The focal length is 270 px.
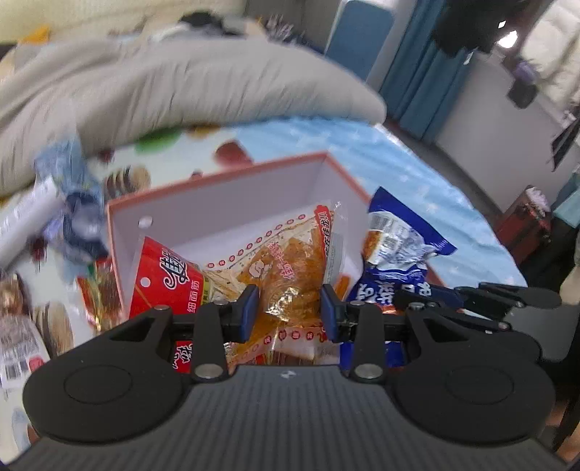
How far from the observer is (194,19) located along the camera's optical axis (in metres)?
0.94

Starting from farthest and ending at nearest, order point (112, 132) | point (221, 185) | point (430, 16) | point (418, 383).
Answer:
point (430, 16), point (112, 132), point (221, 185), point (418, 383)

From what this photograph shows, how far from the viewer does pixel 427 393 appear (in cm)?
4.7

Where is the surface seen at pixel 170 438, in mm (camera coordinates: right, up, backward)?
(-22, -40, -36)

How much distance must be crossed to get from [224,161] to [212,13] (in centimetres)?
115.2

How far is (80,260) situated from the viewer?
0.941ft

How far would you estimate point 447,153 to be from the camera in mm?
1898

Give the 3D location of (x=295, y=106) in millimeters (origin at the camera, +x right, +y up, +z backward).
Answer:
(14, 284, -594)

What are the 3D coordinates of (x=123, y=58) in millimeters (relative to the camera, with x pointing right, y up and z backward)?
(-462, 469, -538)

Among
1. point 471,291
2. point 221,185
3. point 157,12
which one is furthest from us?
point 157,12

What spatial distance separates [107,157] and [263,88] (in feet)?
1.22

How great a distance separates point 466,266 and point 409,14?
202.6 cm

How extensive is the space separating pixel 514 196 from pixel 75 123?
2.36 m

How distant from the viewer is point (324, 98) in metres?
0.61

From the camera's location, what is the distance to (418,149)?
190.1 centimetres

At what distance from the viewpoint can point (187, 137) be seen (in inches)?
20.42

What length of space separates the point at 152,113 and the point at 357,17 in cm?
137.5

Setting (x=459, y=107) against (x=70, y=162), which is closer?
(x=70, y=162)

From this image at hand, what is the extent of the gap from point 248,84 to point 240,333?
578 mm

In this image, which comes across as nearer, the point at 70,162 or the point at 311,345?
the point at 311,345

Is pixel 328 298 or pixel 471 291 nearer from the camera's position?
pixel 328 298

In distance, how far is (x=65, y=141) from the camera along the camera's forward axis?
330mm

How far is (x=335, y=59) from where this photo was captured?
4.689ft
